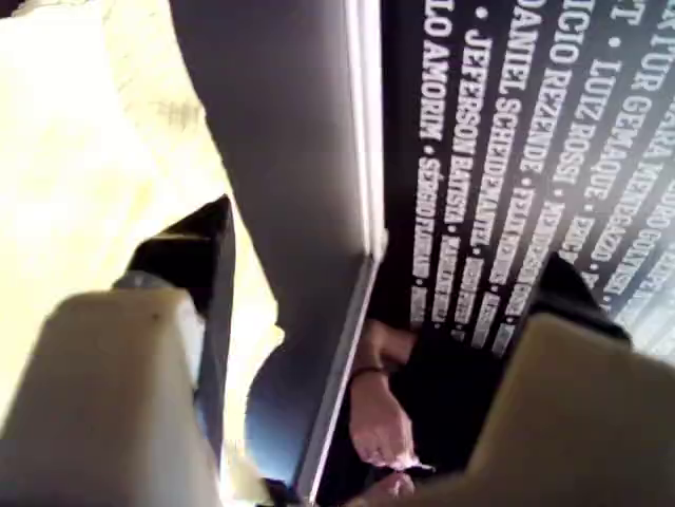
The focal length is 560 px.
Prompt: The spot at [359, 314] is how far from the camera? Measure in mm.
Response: about 785 millimeters

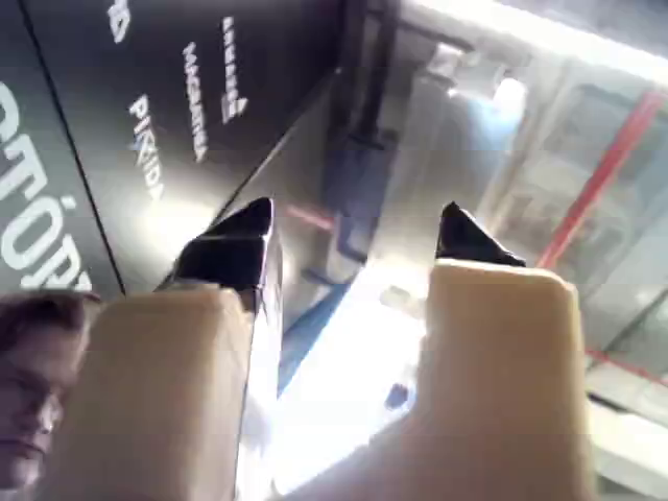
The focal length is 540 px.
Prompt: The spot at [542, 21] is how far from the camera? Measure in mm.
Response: about 1341 millimeters

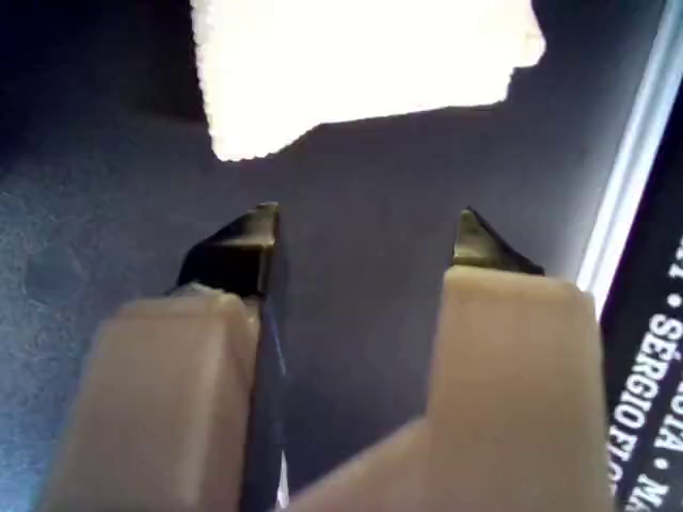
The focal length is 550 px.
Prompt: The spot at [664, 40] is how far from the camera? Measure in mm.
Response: about 442 millimeters

